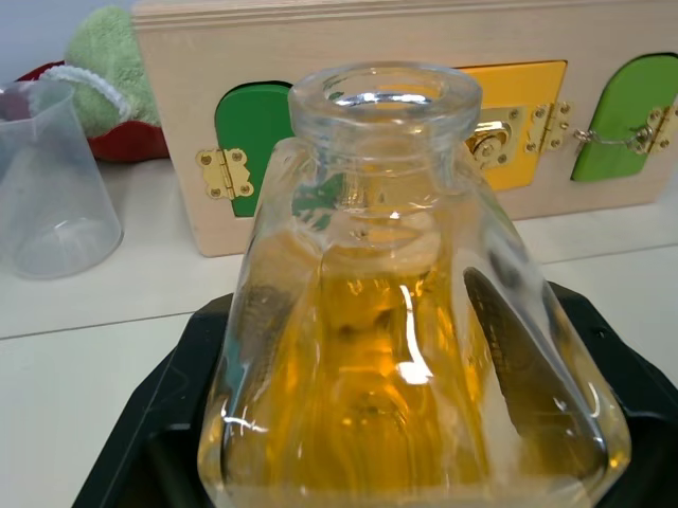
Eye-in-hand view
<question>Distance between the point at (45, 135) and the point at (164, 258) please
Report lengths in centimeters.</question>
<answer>8.9</answer>
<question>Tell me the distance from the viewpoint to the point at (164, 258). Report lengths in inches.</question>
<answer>10.0</answer>
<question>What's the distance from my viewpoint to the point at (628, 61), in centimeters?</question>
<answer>20.8</answer>
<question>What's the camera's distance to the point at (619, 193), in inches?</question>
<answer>10.4</answer>
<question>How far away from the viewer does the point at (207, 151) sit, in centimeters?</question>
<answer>20.3</answer>
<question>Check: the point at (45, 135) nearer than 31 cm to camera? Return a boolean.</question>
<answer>true</answer>
